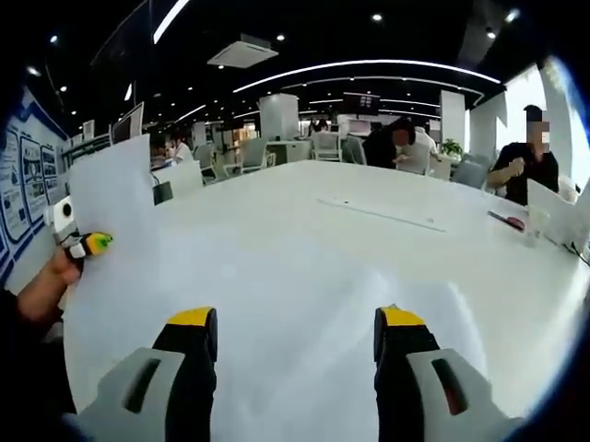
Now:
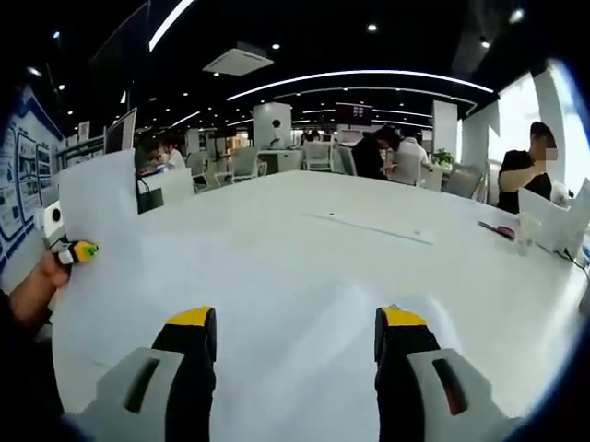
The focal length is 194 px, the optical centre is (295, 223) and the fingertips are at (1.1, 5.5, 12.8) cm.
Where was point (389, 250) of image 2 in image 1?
[406, 237]
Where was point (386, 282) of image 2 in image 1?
[403, 270]
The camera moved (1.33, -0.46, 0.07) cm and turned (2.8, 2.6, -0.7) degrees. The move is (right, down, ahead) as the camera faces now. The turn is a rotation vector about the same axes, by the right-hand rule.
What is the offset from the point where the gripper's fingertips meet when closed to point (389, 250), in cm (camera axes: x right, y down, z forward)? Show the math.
Same point in image 1: (406, 237)
Lens distortion: too large to triangulate
Depth ~ 29.3 cm
Right of the camera ~ 15.6 cm
Down from the camera ~ 4.6 cm
From the fingertips = (right, down, depth) - fingertips = (15.6, 4.6, 29.3) - (1.1, 5.5, 12.8) = (14.5, -0.9, 16.5) cm
Between the fingers? no
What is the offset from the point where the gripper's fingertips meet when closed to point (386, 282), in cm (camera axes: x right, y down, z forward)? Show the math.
Same point in image 1: (403, 270)
Lens distortion: too large to triangulate
Depth ~ 22.2 cm
Right of the camera ~ 11.7 cm
Down from the camera ~ 7.6 cm
From the fingertips = (right, down, depth) - fingertips = (11.7, 7.6, 22.2) - (1.1, 5.5, 12.8) = (10.6, 2.1, 9.4) cm
Between the fingers? no
